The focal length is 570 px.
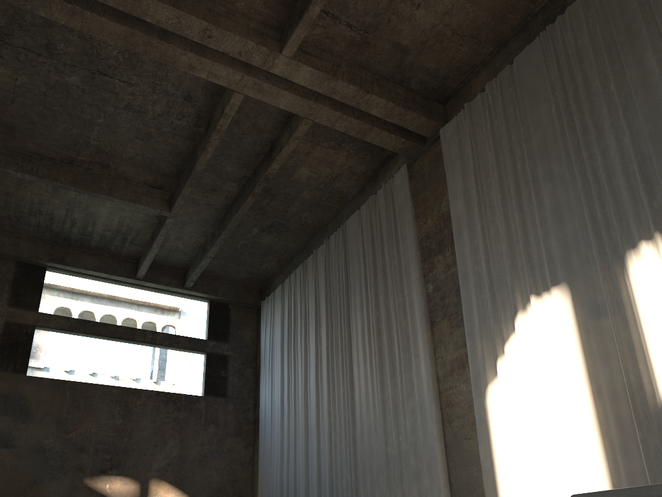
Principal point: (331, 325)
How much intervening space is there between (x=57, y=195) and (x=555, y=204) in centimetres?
1141

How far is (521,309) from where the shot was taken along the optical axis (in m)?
8.52

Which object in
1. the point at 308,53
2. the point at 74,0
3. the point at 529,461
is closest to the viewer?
the point at 529,461

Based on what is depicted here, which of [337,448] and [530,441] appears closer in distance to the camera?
[530,441]

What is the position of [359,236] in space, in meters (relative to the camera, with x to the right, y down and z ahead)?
(0.65, -2.07, 13.22)

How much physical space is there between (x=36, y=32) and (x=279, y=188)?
230 inches

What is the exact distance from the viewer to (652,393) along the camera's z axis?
21.5ft

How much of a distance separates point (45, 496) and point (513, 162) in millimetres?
12857

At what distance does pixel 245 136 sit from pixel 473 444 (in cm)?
781

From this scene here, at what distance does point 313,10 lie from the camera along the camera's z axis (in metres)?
8.81

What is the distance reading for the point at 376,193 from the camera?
511 inches

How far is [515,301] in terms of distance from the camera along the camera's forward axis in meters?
8.57

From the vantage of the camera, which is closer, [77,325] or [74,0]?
[74,0]

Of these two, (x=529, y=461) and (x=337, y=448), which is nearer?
(x=529, y=461)

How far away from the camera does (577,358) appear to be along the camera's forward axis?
7.49 meters

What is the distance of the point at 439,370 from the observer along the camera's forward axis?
33.3 feet

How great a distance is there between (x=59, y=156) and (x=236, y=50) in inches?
214

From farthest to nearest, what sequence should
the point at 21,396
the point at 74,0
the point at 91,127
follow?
the point at 21,396, the point at 91,127, the point at 74,0

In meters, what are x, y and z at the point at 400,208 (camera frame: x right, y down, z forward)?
(1.45, -2.44, 11.88)

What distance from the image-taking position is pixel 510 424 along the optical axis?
827cm

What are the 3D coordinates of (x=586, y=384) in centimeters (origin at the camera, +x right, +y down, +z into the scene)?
(328, 76, 729)

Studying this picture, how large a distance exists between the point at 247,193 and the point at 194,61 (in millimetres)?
3919

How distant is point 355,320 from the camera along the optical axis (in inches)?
501
